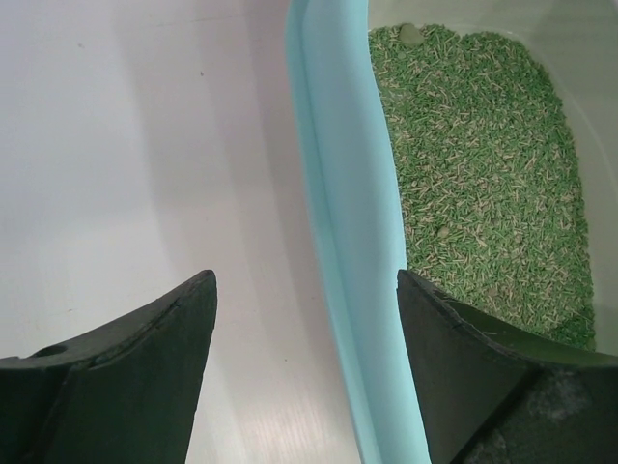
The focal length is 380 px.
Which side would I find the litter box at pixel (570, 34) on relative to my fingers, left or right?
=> Right
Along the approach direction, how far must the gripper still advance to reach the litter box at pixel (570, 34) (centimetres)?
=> ~32.2 cm
